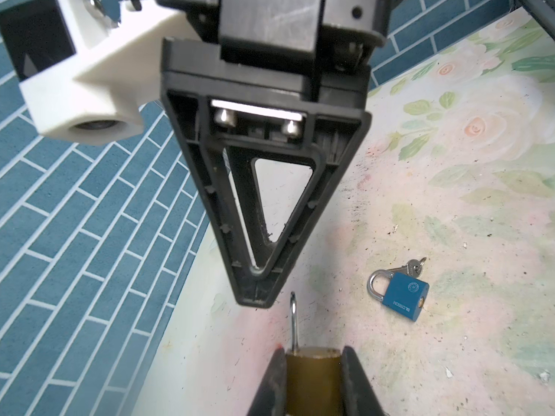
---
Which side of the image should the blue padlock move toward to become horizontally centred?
Left
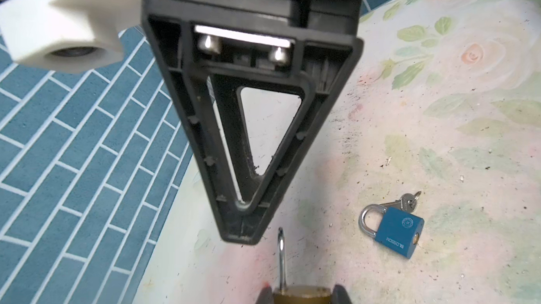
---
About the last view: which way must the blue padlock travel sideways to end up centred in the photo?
Left
